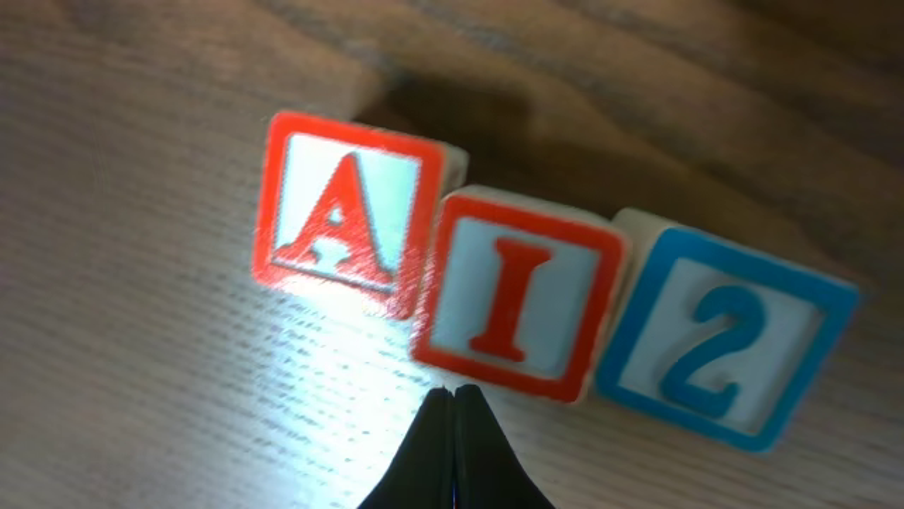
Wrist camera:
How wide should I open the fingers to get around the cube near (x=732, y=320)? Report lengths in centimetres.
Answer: 3.0 cm
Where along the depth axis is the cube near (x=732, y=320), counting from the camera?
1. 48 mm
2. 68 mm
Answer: 2
